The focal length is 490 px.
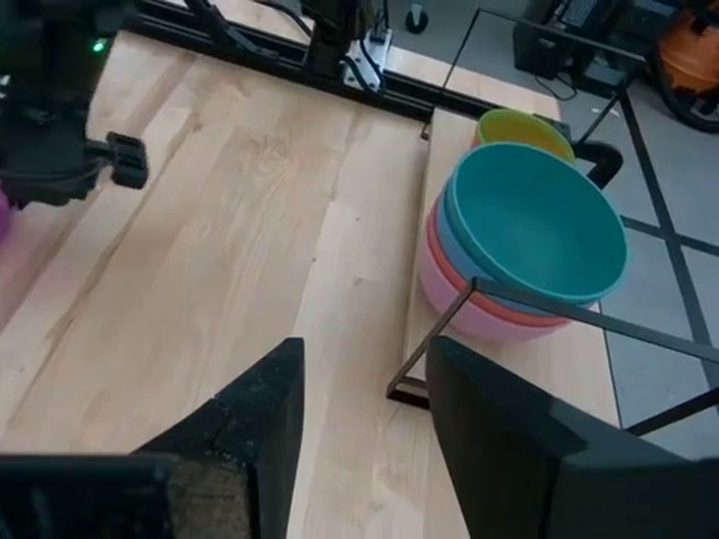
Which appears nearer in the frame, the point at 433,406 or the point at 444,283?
the point at 433,406

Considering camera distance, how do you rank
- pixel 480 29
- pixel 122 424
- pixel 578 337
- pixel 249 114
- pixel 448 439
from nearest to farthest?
pixel 448 439 → pixel 122 424 → pixel 578 337 → pixel 249 114 → pixel 480 29

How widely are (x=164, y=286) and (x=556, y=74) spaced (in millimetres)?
2842

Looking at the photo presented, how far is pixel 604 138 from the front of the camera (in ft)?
8.403

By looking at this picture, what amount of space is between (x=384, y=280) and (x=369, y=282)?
0.017 m

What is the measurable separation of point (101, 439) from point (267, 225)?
265mm

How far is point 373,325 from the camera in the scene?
0.484m

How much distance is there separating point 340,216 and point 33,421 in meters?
0.358

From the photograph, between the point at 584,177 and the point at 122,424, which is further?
the point at 584,177

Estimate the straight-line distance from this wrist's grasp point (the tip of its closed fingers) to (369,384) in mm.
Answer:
346

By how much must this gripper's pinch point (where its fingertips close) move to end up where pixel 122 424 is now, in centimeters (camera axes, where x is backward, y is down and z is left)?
(-25.4, 10.2, 18.7)

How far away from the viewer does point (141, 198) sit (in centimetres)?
49.9

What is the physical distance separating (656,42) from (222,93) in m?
2.913

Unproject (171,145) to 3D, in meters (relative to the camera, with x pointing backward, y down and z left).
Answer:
(-0.556, -0.146, 0.222)

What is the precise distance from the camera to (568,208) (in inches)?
17.20

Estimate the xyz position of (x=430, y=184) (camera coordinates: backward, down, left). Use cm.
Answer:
(-56.7, -9.7, -8.0)

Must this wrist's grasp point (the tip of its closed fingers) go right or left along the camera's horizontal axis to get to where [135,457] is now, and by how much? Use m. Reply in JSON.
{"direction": "left", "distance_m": 0.017}

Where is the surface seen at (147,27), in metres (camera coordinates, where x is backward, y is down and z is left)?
(-0.666, -0.345, 0.302)

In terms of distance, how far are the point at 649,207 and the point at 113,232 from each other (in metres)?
2.392

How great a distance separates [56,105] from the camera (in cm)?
33.5

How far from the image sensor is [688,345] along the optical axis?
0.325 m

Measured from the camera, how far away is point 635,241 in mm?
2110

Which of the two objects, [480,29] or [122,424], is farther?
[480,29]

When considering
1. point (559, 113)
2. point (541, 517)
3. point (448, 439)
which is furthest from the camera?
point (559, 113)

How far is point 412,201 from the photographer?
60.8 centimetres

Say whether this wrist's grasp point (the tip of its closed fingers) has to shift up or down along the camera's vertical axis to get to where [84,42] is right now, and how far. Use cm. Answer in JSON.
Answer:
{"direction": "up", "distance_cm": 17.5}

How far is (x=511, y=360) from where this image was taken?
1.457 ft
